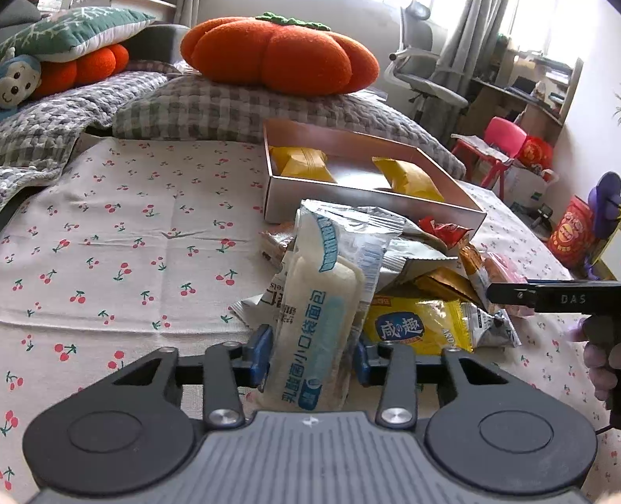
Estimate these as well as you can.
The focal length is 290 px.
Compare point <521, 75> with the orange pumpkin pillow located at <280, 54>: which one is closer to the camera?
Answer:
orange pumpkin pillow located at <280, 54>
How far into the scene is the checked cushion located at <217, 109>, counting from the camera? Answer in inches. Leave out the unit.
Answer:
14.6
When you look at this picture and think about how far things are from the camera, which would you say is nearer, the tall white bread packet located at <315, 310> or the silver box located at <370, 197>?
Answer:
tall white bread packet
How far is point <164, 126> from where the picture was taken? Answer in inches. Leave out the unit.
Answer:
13.9
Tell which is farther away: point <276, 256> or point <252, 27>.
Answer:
point <252, 27>
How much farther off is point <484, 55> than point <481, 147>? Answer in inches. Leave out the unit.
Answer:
12.9
